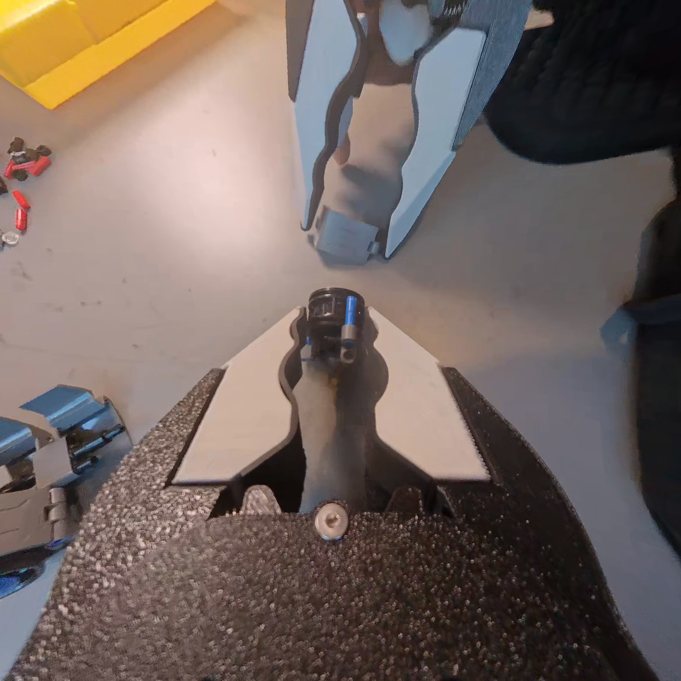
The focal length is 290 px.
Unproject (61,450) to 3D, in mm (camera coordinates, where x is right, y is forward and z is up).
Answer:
(-136, 140, -54)

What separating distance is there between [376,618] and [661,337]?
0.21m

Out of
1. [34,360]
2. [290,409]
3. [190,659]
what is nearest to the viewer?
[190,659]

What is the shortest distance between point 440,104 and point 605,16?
0.23 m

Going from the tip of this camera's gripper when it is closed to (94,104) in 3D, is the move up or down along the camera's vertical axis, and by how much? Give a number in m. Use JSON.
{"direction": "up", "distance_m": 0.178}

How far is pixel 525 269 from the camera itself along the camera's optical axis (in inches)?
7.33

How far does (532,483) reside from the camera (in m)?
0.06

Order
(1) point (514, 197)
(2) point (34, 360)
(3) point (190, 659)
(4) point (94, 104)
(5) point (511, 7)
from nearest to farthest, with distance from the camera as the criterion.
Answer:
(3) point (190, 659)
(5) point (511, 7)
(2) point (34, 360)
(1) point (514, 197)
(4) point (94, 104)

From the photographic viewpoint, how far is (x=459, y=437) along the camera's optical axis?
0.07m

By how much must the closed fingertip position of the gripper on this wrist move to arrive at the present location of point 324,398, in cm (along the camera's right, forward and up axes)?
(-0.9, 0.9, -4.7)

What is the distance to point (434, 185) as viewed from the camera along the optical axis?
15.3 centimetres

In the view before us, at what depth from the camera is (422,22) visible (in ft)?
0.43

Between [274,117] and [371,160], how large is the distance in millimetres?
88

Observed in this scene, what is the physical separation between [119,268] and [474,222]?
0.786ft

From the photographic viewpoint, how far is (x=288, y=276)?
0.18 m

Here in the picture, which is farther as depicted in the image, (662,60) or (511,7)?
(662,60)

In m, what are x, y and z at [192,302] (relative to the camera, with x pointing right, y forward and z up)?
(-0.093, 0.180, 0.024)

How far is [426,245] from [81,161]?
263mm

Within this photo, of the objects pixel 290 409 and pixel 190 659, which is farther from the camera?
pixel 290 409

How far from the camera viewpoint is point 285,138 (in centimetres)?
22.1

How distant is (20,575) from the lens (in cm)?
11.4

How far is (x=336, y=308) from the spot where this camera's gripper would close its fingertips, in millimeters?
13

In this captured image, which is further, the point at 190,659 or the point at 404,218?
the point at 404,218

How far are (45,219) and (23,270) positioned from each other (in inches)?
1.59

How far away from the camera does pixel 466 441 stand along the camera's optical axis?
0.07 meters

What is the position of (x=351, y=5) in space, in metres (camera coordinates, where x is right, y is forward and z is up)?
(0.005, 0.127, 0.149)

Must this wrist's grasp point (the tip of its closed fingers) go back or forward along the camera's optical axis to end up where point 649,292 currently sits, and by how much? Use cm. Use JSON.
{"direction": "forward", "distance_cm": 2.7}
